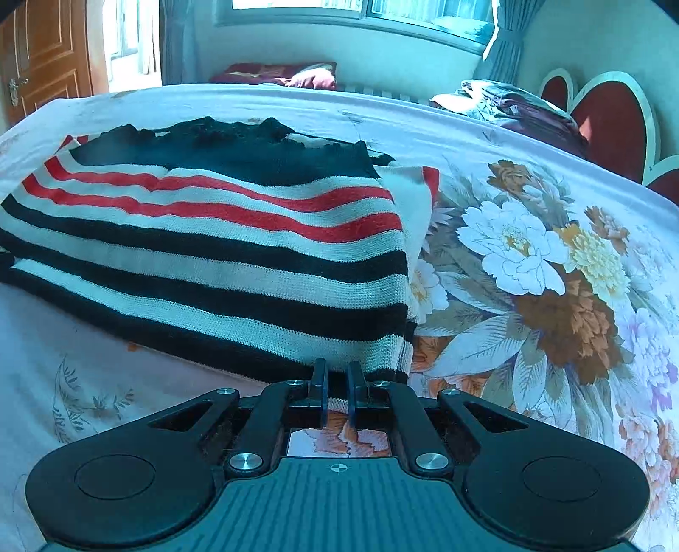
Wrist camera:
The stacked dark bedding near [509, 106] to the point at [100, 180], how far?
[1] 111.3 centimeters
[2] 209.4 centimeters
1
camera to the stacked dark bedding near [509, 106] distance pls
[1] 57.7 centimeters
[2] 80.9 centimeters
2
From where this photo was taken, how far away is the point at [100, 180]?
[1] 44.5 centimeters
[2] 23.0 centimeters
2
what is distance of the point at [524, 462] to the camera
[1] 9.7 centimeters
[2] 5.0 centimeters
[3] 18.6 centimeters
[4] 2.6 centimeters
2
Compute the depth of the point at [343, 239] in camera coordinates.
[1] 13.8 centimeters
[2] 20.7 centimeters
[3] 31.2 centimeters
2
How much is the distance from the point at [596, 207] to the point at [343, 239]?
[1] 20.8 centimeters
[2] 29.7 centimeters
[3] 42.4 centimeters
[4] 14.6 centimeters
3
I'd like the distance from the camera to the point at [225, 206].
[1] 13.4 centimeters
[2] 8.7 centimeters
[3] 20.8 centimeters
3
which one closer to camera, the point at [541, 315] or the point at [596, 207]?
[1] the point at [596, 207]
[2] the point at [541, 315]
2
